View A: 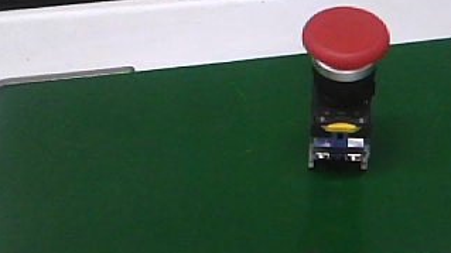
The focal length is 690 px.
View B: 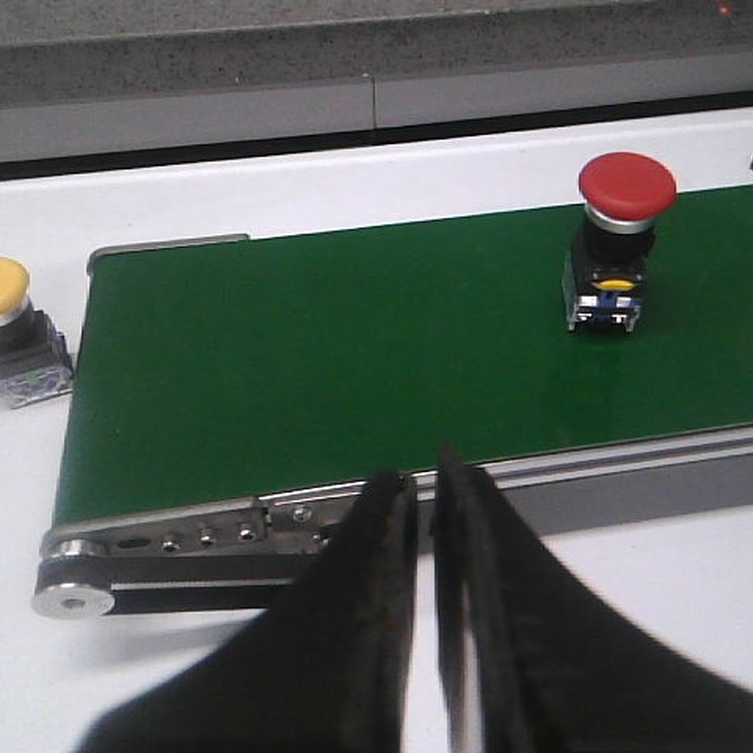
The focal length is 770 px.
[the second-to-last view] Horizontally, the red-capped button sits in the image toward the right.
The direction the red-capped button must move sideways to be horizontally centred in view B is left.
